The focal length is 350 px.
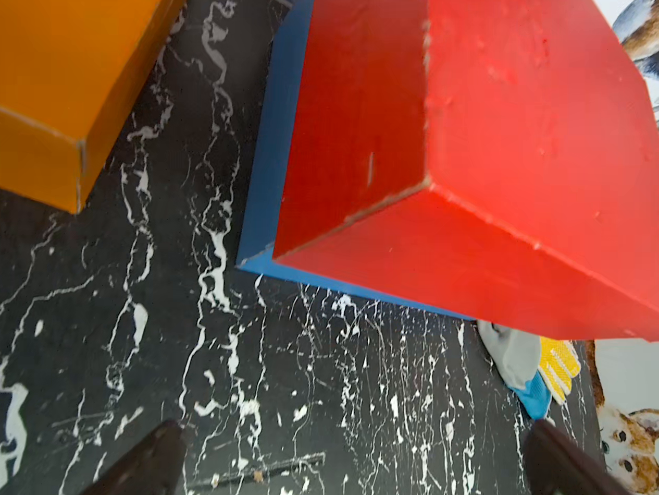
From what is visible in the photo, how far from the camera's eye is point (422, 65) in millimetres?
115

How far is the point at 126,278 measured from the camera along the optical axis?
0.266 metres

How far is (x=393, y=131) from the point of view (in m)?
0.120

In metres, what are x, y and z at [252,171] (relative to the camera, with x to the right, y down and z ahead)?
(-0.071, -0.066, 0.332)

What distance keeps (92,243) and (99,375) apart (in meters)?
0.084

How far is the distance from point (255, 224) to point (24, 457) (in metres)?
0.189

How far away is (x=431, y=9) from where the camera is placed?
0.121m

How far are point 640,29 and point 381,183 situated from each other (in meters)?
0.608

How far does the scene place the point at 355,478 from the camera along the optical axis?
1.072 ft

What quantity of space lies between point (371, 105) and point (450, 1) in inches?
1.90

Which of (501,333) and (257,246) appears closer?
(257,246)

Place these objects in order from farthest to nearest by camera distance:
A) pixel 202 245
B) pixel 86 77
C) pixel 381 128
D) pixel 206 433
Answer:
pixel 202 245
pixel 206 433
pixel 86 77
pixel 381 128

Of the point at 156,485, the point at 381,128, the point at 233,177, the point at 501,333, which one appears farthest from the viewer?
the point at 501,333

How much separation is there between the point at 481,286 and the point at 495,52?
108 millimetres

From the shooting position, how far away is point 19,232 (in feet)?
0.785

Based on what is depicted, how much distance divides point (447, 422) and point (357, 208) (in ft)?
1.208

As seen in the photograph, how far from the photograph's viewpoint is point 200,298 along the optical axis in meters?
0.289

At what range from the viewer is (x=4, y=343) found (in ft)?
0.739

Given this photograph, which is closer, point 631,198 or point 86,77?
point 86,77

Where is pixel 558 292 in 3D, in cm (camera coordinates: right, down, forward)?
(12.5, 2.3, 18.1)

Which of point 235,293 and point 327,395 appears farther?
point 327,395

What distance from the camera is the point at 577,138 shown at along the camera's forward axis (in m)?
0.180

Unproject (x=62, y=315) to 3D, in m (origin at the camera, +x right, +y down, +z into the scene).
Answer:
(-0.172, 0.041, 0.242)
